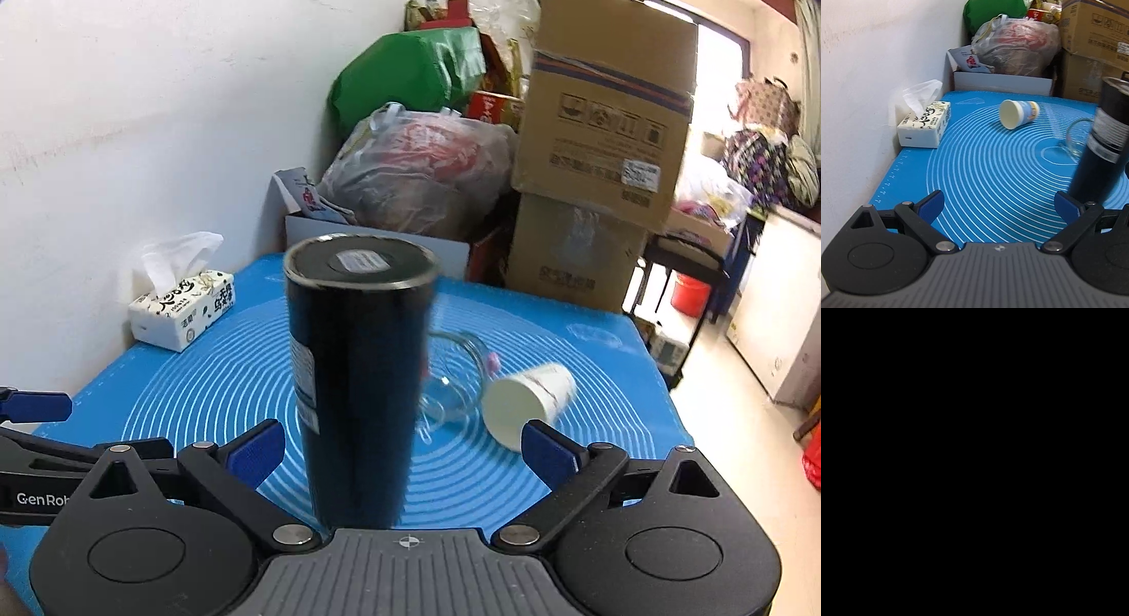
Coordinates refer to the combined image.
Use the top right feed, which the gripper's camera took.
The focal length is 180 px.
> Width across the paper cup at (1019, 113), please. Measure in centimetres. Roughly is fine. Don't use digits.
Six centimetres
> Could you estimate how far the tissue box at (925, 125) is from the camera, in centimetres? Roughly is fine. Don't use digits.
Thirty-four centimetres
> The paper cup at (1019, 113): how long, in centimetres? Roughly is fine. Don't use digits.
Ten centimetres
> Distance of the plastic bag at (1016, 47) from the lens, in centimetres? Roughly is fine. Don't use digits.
Sixty-one centimetres
